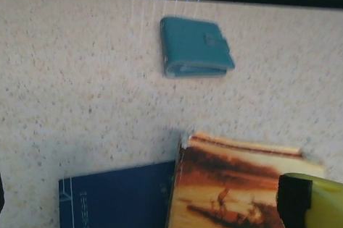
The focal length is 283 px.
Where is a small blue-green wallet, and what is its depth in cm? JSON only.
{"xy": [195, 48], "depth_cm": 32.8}
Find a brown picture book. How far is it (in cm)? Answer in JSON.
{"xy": [227, 200], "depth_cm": 18.6}
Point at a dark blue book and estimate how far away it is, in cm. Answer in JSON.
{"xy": [111, 214], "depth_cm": 19.6}
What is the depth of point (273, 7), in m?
0.46
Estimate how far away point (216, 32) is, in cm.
36.3
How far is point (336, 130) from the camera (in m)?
0.28
